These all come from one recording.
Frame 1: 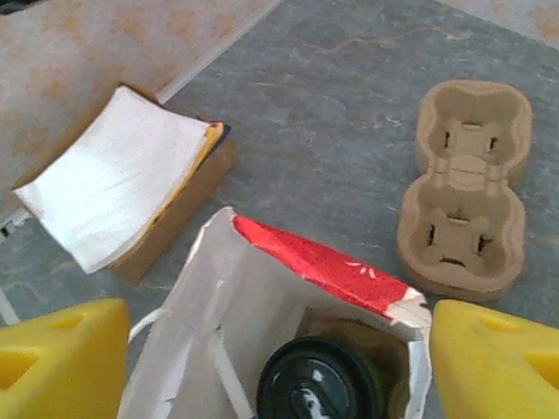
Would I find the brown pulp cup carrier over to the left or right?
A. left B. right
B. right
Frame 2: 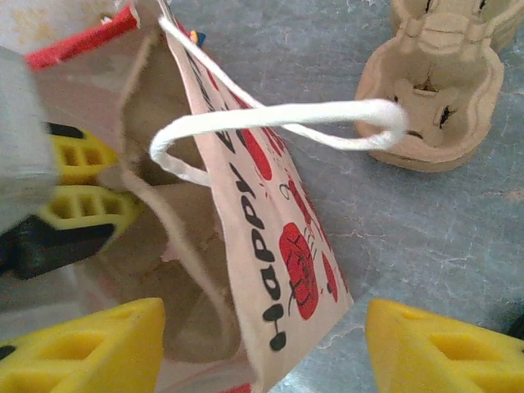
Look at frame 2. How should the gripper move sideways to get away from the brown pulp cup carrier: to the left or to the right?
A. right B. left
B. left
